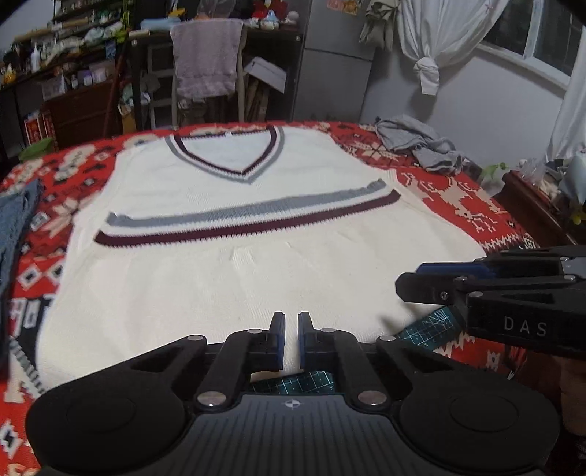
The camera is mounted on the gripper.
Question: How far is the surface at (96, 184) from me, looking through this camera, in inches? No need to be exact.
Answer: 12

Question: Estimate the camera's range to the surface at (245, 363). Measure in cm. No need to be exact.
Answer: 8

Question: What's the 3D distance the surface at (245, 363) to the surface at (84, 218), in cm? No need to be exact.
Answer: 28

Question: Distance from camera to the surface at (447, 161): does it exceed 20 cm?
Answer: yep

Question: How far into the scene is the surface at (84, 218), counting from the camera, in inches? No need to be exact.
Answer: 9

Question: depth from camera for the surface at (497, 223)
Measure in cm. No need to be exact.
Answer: 37

